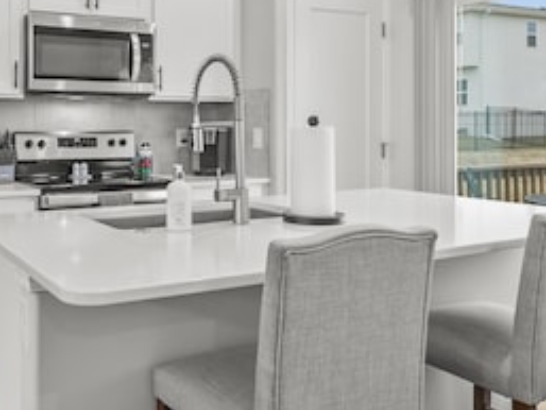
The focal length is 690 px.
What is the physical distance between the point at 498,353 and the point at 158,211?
1.15 meters

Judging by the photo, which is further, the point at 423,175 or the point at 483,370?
the point at 423,175

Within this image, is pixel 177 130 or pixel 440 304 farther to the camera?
pixel 177 130

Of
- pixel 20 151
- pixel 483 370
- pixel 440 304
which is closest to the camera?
pixel 483 370

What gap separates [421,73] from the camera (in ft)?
14.5

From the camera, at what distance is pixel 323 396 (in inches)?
55.4

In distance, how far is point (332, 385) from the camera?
4.64 ft

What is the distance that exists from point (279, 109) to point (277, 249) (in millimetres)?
2970

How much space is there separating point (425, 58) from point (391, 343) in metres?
3.19

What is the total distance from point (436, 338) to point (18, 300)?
1163 mm

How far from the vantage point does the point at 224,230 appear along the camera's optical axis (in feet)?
6.70

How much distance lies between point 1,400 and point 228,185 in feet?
7.26

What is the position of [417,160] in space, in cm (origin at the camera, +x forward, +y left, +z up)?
(448, -86, 28)

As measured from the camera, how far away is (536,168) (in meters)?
3.98

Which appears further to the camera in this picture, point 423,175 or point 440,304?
point 423,175

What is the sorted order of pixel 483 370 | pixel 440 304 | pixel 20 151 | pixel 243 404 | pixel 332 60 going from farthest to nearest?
pixel 332 60, pixel 20 151, pixel 440 304, pixel 483 370, pixel 243 404

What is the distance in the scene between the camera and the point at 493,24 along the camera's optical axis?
13.5 feet

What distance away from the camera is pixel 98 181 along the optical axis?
12.9ft

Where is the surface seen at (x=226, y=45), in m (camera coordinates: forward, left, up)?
(4.35, 0.31, 1.00)

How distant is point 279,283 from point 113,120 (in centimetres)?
319

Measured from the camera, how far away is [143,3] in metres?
3.98

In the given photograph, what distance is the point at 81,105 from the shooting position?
4.12 m

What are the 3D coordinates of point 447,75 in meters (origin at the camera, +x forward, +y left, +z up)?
(4.31, -0.99, 0.76)
